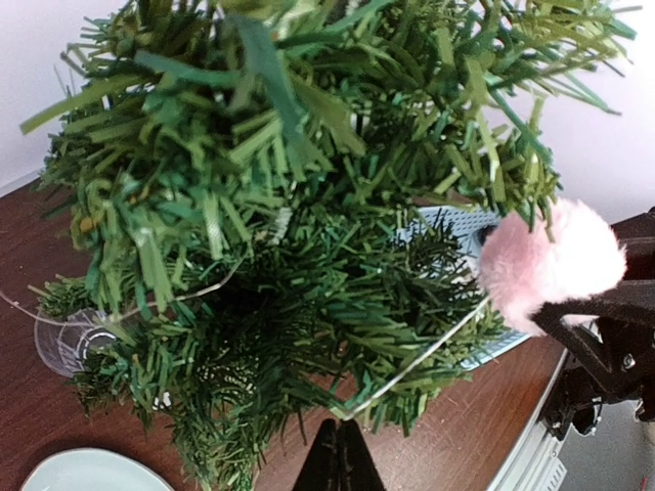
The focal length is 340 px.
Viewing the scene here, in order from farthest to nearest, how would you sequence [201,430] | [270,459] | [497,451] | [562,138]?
1. [562,138]
2. [497,451]
3. [270,459]
4. [201,430]

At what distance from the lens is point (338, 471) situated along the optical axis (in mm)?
67

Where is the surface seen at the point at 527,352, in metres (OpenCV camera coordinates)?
(0.313, 0.158, 0.491)

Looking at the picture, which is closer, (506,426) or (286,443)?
(286,443)

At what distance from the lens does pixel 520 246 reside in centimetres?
11.0

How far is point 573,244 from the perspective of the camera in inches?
3.97

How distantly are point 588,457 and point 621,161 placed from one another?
0.521 m

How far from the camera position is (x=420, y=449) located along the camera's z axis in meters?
0.360

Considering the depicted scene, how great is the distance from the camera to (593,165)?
487mm

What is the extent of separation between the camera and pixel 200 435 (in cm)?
13.5

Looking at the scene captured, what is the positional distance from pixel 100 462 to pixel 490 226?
64.2 cm

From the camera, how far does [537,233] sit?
0.351 ft

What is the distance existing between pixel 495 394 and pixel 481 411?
1.57 inches

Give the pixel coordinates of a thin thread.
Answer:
[425, 353]

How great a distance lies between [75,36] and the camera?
280 mm

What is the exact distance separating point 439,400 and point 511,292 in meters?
0.338

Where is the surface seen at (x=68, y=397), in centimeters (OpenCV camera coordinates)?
(-27.6, 14.5, 26.0)

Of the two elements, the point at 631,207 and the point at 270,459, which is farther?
the point at 631,207
